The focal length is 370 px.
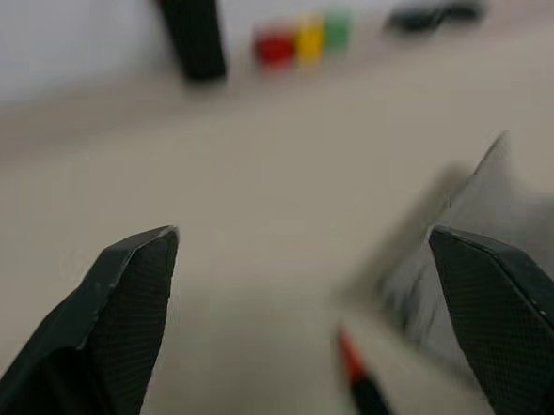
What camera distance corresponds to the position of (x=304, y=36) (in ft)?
1.601

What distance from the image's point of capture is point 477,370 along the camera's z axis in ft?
0.264

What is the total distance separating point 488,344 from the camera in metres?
0.075

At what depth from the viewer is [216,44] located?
453mm

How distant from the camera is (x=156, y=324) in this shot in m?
0.082

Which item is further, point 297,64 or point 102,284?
point 297,64

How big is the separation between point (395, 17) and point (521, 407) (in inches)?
22.26

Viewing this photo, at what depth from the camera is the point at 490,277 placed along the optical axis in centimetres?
7.5

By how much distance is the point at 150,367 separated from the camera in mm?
78

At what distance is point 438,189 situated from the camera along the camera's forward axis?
26.7 centimetres

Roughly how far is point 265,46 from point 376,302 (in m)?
0.392

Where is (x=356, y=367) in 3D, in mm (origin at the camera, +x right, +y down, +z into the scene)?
(38, 77, 178)

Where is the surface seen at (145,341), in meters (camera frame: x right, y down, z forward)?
(-0.027, 0.028, 0.075)

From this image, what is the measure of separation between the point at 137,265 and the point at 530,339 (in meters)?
0.073

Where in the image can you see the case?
[492, 203]

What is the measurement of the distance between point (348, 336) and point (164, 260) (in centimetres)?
12.9

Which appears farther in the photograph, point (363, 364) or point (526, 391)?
point (363, 364)

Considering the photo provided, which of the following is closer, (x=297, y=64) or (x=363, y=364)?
(x=363, y=364)
